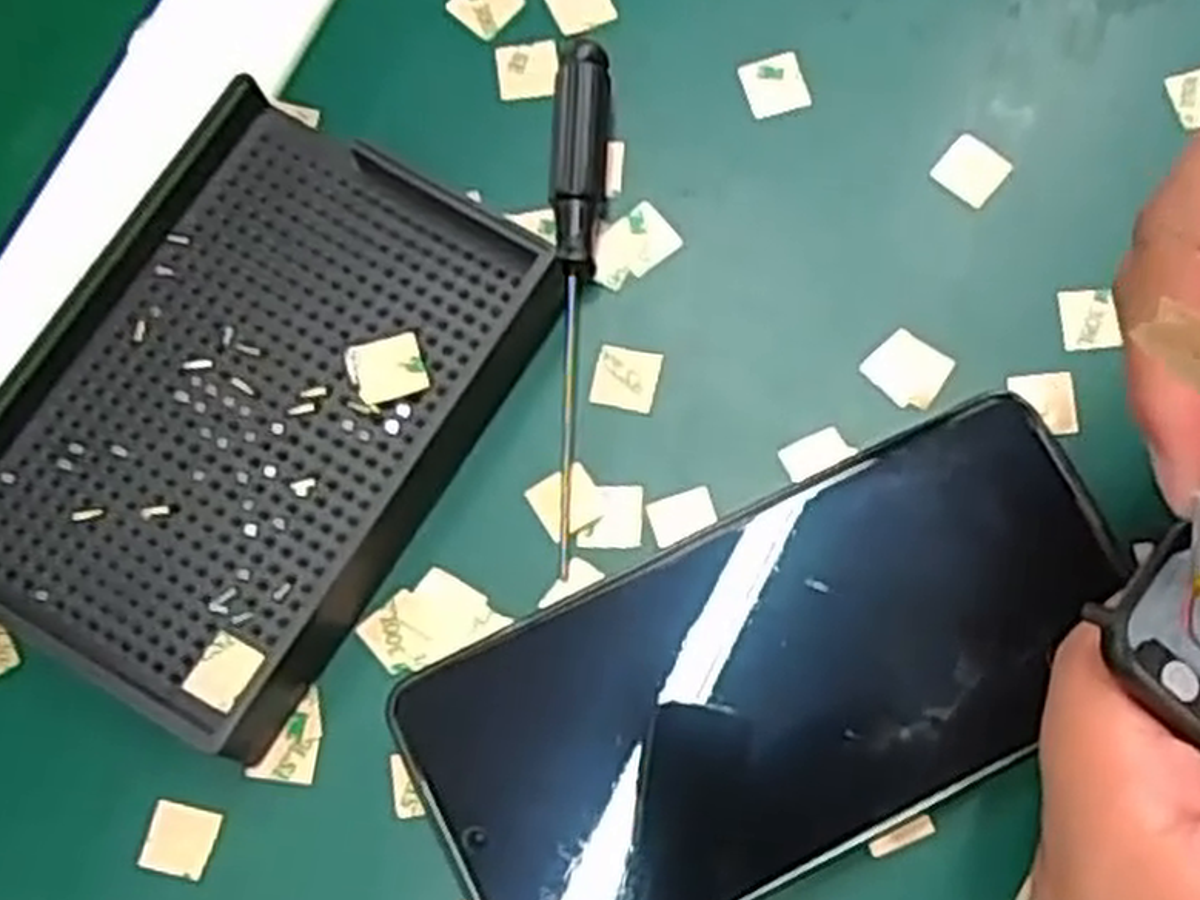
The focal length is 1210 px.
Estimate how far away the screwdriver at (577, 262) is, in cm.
29.0
